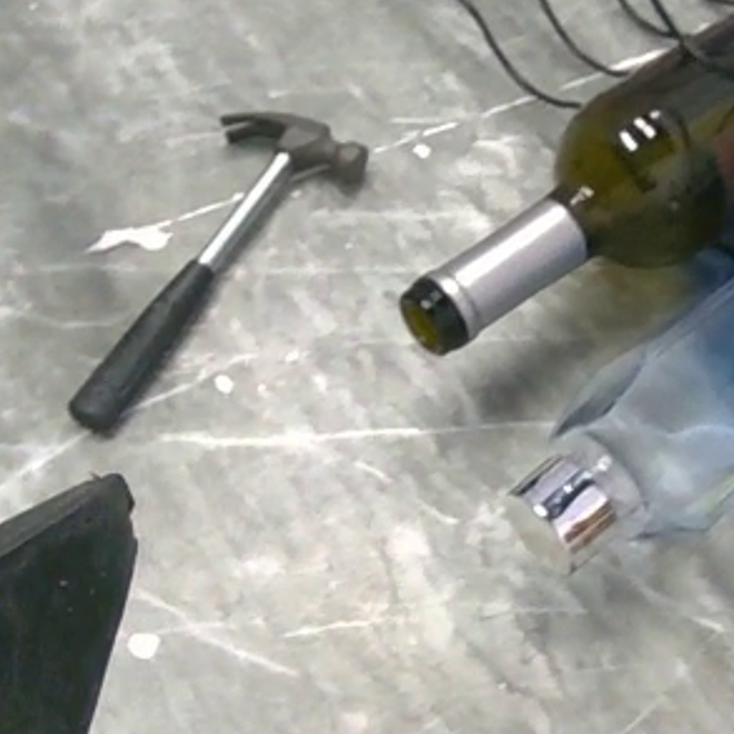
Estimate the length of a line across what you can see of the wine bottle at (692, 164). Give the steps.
Physical span ~ 7.0 cm
Edge pixels: (635, 73), (732, 226)
Span in pixels = sqrt((732 - 635)**2 + (226 - 73)**2) = 181 px
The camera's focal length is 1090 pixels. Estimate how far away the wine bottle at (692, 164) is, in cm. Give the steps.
Distance = focal length * physical span / span in pixels = 1090 * 7.0 / 181 = 42.2 cm
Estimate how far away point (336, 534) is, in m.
0.410
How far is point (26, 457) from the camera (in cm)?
41.9
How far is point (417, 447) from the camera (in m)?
0.428
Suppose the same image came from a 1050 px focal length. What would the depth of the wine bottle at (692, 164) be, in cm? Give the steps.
Distance = focal length * physical span / span in pixels = 1050 * 7.0 / 181 = 40.6 cm
